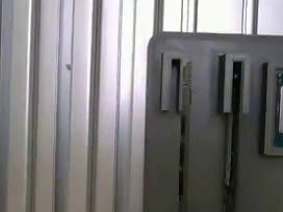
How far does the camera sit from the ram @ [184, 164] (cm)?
26 centimeters

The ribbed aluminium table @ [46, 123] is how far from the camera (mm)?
270 millimeters

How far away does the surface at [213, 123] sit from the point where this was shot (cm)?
26 centimeters

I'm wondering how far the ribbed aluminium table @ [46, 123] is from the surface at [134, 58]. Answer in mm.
72 millimeters

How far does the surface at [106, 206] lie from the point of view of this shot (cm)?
27 centimeters

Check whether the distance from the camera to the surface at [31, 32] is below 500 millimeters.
Yes

